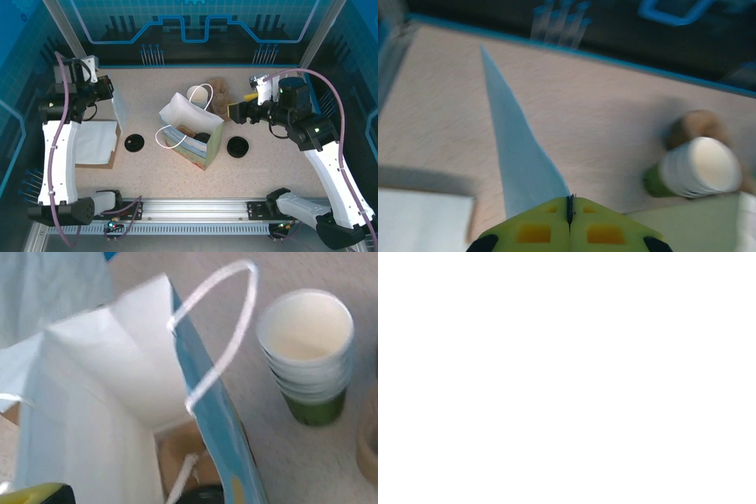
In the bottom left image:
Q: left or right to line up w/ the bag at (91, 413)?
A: Left.
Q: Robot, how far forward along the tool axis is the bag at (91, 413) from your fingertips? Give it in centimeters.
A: 22.4 cm.
